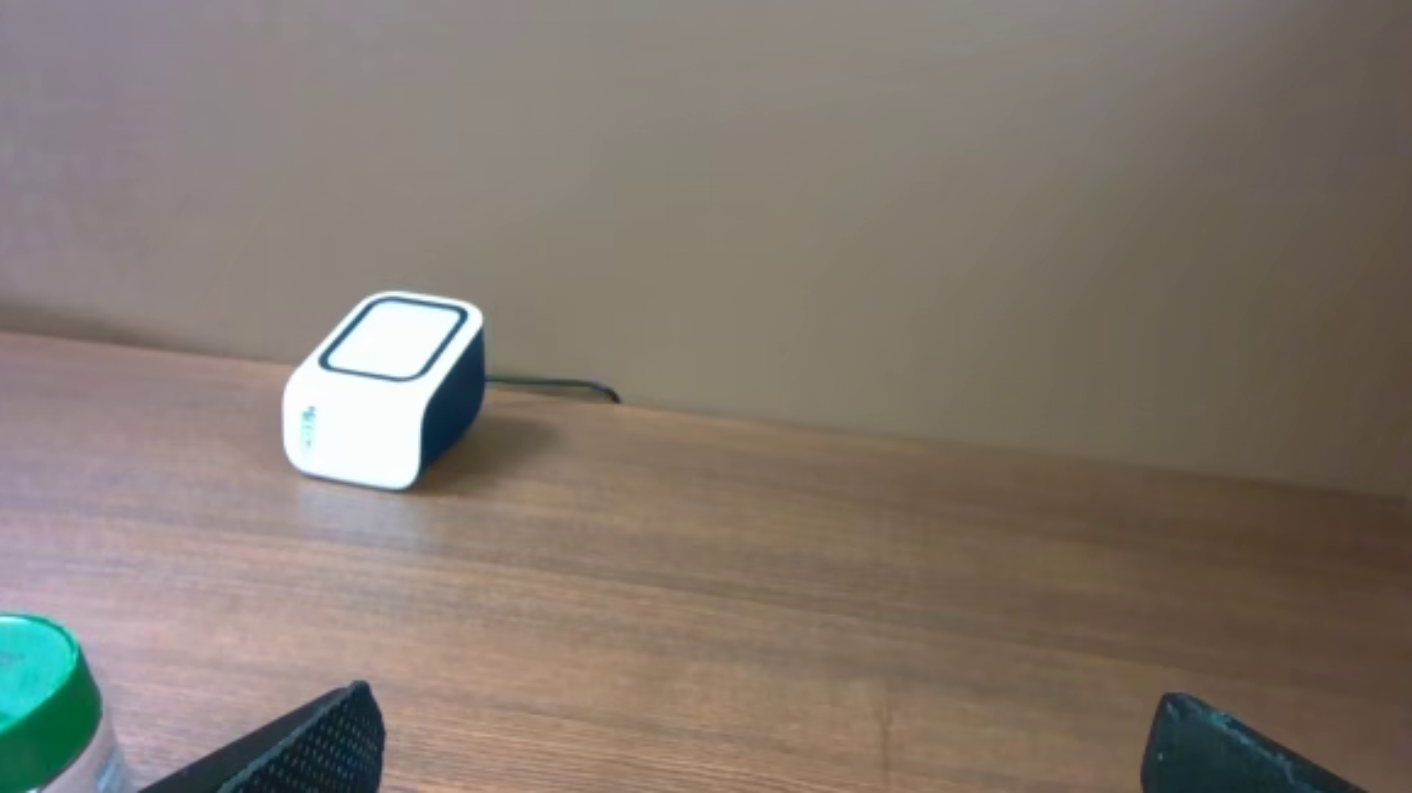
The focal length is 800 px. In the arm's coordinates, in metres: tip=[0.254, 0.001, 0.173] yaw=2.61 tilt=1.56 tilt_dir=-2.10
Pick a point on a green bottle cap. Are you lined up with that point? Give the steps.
Green bottle cap: at (45, 698)
Going straight down, the gripper lands: below the image
Gap right in the image ≈ -0.184 m
Gap up in the image ≈ 0.089 m
Image right, in the arm's axes = (cos(yaw), sin(yaw)) = (cos(2.61), sin(2.61)) = (-0.862, 0.507)
Image up, in the arm's axes = (-sin(yaw), cos(yaw)) = (-0.507, -0.862)
Move = gap right * image right + gap up * image up = -0.184 * (-0.862, 0.507) + 0.089 * (-0.507, -0.862) = (0.113, -0.170) m
New position = tip + move = (0.254, 0.001) + (0.113, -0.170) = (0.367, -0.169) m
Distance to move = sqrt(0.113^2 + (-0.170)^2) = 0.204 m
Lined up (within 0.02 m)? 0.204 >= 0.02, so no
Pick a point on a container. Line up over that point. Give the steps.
Container: at (55, 762)
Going straight down, the gripper lands: below the image
Gap right in the image ≈ -0.181 m
Gap up in the image ≈ 0.084 m
Image right, in the arm's axes = (cos(yaw), sin(yaw)) = (cos(2.61), sin(2.61)) = (-0.862, 0.507)
Image up, in the arm's axes = (-sin(yaw), cos(yaw)) = (-0.507, -0.862)
Move = gap right * image right + gap up * image up = -0.181 * (-0.862, 0.507) + 0.084 * (-0.507, -0.862) = (0.113, -0.164) m
New position = tip + move = (0.254, 0.001) + (0.113, -0.164) = (0.367, -0.163) m
Distance to move = sqrt(0.113^2 + (-0.164)^2) = 0.199 m
Lined up already (within 0.02 m)? 0.199 >= 0.02, so no
